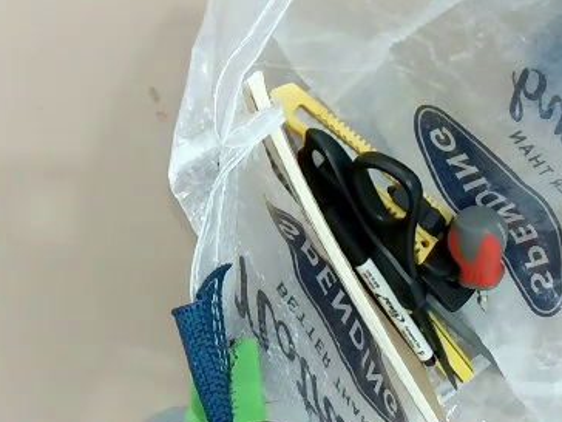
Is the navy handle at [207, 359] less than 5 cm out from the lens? no
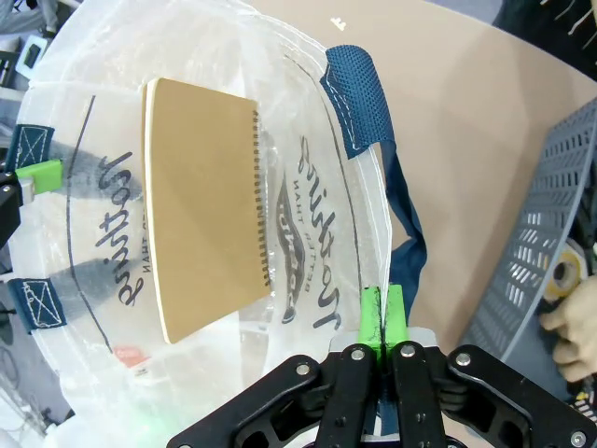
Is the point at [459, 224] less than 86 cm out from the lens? yes
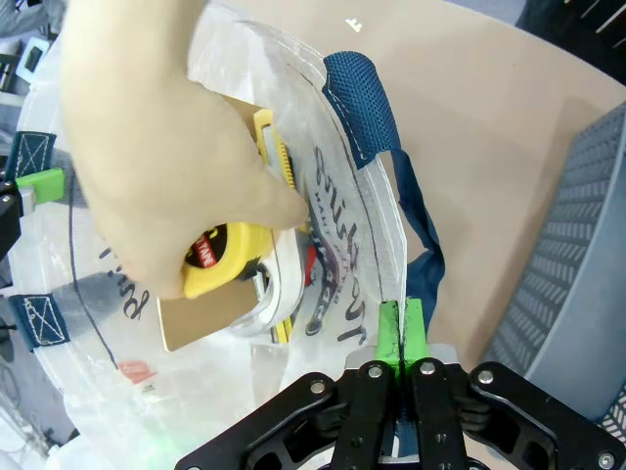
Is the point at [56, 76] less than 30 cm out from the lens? yes
